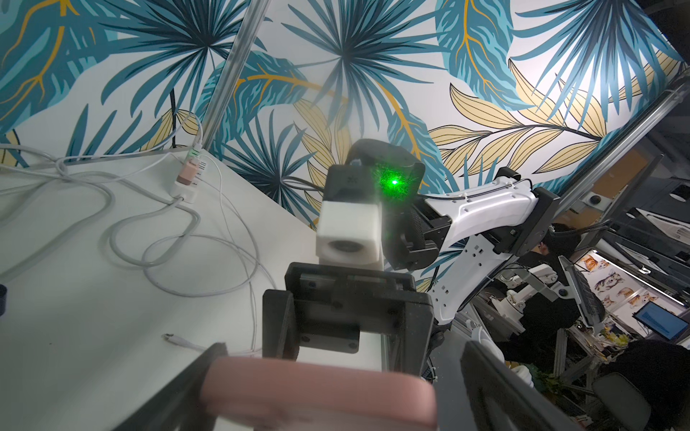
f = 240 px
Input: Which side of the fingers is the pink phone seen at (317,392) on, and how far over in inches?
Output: 0.3 inches left
